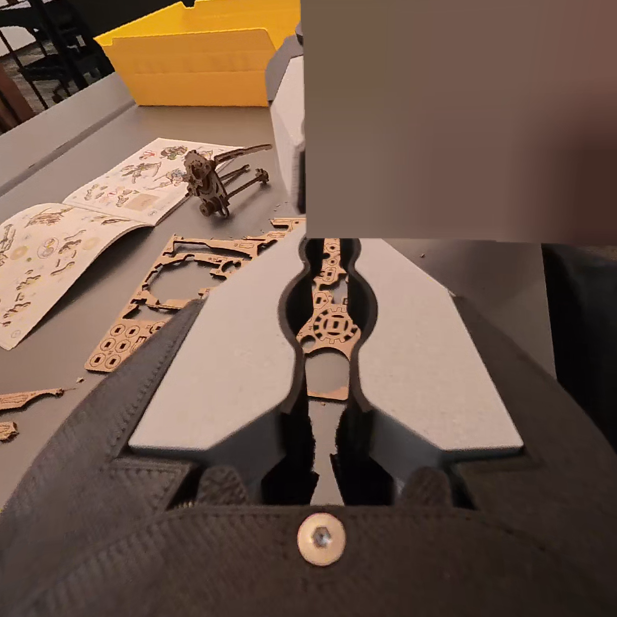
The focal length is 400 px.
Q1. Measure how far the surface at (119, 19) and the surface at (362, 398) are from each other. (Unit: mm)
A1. 1220 millimetres

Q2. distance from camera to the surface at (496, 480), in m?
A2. 0.06 metres

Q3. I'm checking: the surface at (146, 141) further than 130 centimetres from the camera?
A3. No

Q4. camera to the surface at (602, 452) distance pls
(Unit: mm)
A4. 64 millimetres

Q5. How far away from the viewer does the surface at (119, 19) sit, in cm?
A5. 93 centimetres

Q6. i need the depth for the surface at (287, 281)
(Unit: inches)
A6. 4 inches

